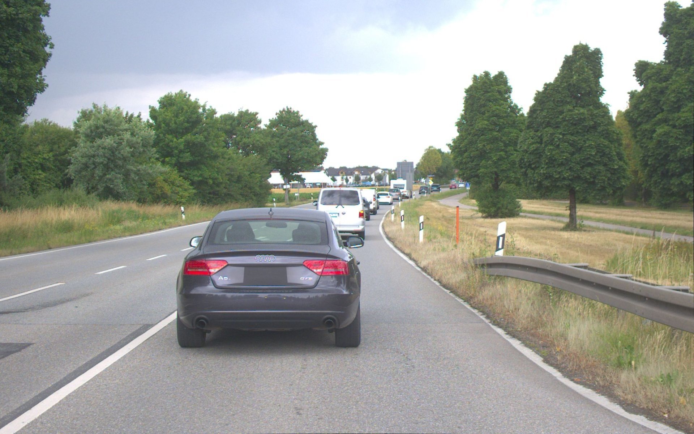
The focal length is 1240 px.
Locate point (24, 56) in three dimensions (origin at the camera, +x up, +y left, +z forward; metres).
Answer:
(4.48, 9.26, 35.82)

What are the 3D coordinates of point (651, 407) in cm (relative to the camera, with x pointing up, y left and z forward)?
(-137, -217, 876)

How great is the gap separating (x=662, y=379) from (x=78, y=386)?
15.1 ft

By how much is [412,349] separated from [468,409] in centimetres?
341

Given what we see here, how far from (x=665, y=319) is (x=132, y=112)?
68332mm

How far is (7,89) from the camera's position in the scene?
35.4 m

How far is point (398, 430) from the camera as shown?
27.0ft

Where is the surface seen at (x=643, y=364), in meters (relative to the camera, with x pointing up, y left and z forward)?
(-1.23, -2.43, 10.08)

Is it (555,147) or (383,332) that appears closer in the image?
(383,332)

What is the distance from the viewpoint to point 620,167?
67277 millimetres

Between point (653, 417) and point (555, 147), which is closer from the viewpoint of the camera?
point (653, 417)

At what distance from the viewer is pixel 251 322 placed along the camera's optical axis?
36.5 feet

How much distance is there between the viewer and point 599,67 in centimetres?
6812

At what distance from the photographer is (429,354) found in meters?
12.1

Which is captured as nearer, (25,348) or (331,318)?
(331,318)

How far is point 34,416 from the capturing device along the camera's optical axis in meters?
8.60

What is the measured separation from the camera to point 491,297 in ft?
58.5

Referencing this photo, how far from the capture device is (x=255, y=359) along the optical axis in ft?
37.8

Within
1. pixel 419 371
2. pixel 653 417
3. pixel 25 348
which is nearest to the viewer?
pixel 653 417

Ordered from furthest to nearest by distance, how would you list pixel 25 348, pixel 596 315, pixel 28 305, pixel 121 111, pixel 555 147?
pixel 121 111, pixel 555 147, pixel 28 305, pixel 596 315, pixel 25 348

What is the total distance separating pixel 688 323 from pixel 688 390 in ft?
3.66

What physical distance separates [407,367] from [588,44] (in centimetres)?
6017

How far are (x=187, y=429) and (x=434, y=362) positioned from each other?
374cm
